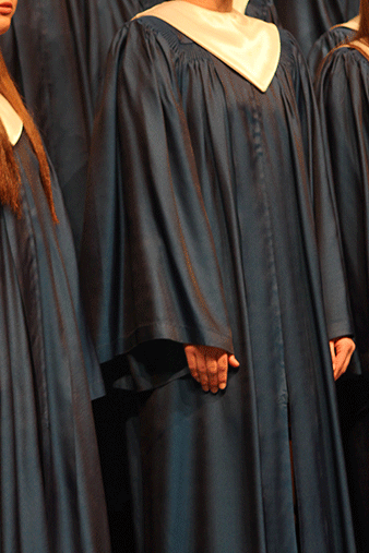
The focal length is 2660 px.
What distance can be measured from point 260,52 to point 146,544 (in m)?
1.39

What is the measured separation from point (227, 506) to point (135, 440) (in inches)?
16.1

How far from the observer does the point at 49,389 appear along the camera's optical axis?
6082 mm

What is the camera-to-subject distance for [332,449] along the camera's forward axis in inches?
247

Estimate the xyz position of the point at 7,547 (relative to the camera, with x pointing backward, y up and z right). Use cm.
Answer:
(-563, -57, -37)

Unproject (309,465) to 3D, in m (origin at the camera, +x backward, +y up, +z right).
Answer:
(-6.17, -0.44, 0.29)

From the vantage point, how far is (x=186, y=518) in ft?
19.5

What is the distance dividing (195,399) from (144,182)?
0.55 metres

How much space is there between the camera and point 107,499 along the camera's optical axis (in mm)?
7088

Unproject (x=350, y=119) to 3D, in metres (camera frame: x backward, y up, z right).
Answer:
(-6.87, 0.41, 0.43)

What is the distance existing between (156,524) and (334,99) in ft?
4.91

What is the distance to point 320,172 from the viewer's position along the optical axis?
6677mm

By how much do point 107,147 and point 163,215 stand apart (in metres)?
0.36

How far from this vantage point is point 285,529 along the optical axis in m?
6.03

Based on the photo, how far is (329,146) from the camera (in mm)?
6924

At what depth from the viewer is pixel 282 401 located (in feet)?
20.3

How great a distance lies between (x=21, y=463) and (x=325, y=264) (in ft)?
3.53

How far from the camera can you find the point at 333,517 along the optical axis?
245 inches
